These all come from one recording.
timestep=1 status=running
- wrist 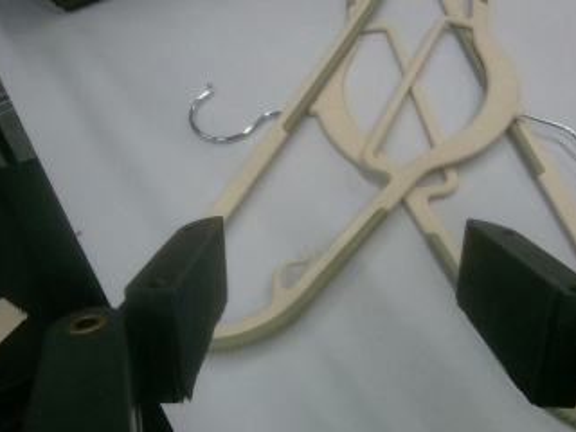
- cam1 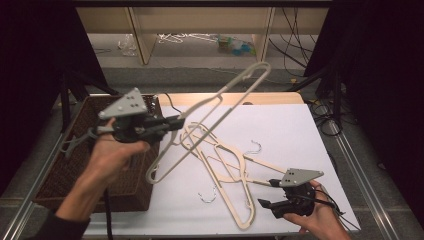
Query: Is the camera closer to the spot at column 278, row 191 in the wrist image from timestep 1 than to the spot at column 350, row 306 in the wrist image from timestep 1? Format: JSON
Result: {"answer": false}
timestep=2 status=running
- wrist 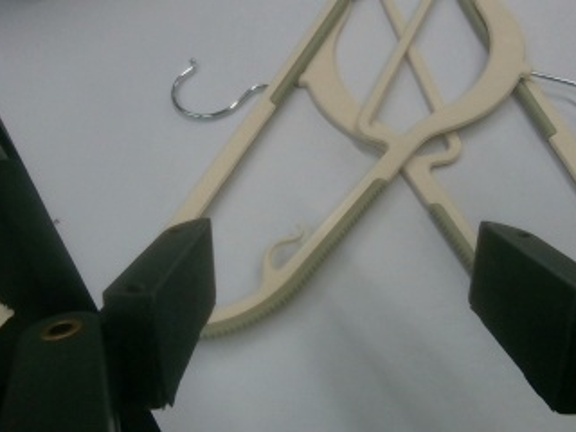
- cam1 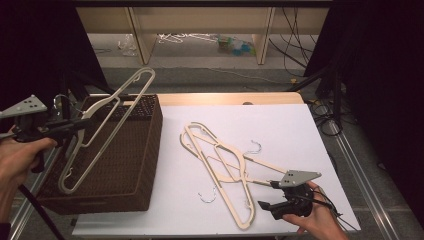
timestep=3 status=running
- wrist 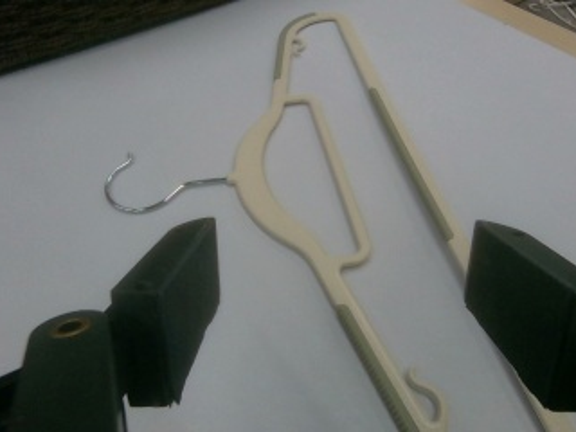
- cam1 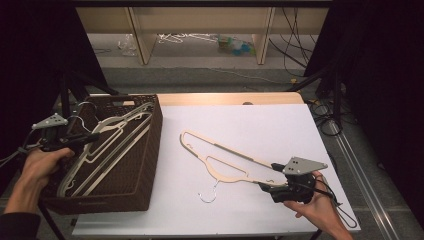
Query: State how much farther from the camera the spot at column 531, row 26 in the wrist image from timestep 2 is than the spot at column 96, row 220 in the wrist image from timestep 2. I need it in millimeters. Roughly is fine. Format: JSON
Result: {"answer_mm": 33}
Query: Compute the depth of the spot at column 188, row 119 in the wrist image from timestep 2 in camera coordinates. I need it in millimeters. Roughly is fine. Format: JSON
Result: {"answer_mm": 235}
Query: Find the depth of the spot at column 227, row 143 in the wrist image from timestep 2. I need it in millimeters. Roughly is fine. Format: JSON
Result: {"answer_mm": 219}
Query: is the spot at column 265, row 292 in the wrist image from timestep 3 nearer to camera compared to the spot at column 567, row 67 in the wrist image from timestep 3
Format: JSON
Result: {"answer": true}
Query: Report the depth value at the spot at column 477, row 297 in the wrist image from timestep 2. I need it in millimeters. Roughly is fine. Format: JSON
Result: {"answer_mm": 94}
